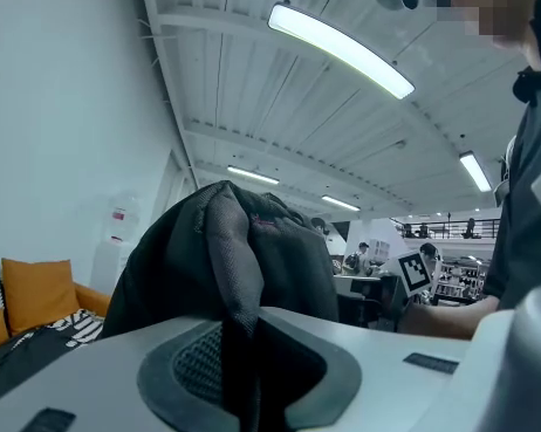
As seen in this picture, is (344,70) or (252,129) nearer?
(344,70)

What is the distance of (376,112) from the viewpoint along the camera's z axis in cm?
188.4

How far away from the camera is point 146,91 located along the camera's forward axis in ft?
4.773

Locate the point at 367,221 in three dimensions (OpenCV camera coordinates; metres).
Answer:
(2.836, 0.160, 4.972)

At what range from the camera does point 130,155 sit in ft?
5.085

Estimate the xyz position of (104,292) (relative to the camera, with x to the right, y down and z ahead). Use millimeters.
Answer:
(-1525, 721, 1146)

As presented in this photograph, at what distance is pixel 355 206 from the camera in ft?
15.226

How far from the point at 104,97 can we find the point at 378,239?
6320mm

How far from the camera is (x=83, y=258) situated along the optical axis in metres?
1.036

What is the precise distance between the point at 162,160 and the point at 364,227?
5266mm

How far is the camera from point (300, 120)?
2370 millimetres

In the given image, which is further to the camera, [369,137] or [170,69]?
[369,137]

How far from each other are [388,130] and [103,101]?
3.155 m

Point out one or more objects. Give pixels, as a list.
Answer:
- backpack (225, 261)

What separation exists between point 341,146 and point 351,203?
7.407 ft

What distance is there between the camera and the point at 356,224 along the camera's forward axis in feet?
16.099

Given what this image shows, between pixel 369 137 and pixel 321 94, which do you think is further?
pixel 369 137

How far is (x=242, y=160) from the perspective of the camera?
4.012 m
